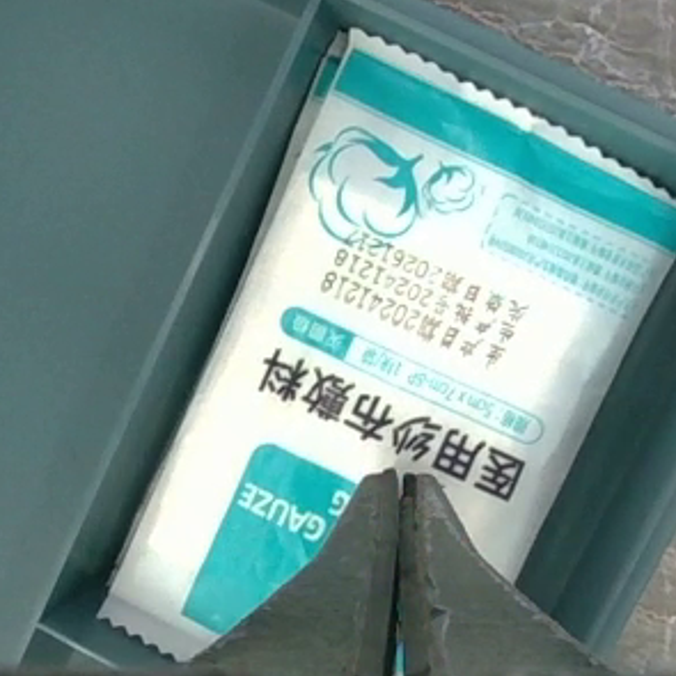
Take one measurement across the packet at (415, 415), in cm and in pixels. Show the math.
Physical span: about 5.8 cm
Endpoints: (227, 323), (558, 485)
Apparent span = sqrt((558 - 227)^2 + (485 - 323)^2) = 369 px
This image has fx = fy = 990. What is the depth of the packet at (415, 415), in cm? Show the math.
Depth = focal length * physical span / apparent span = 990 * 5.8 / 369 = 15.6 cm
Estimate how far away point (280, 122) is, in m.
0.149
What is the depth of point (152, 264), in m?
0.171
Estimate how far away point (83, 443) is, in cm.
17.6
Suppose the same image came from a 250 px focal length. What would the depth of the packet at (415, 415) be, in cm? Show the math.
Depth = focal length * physical span / apparent span = 250 * 5.8 / 369 = 3.9 cm
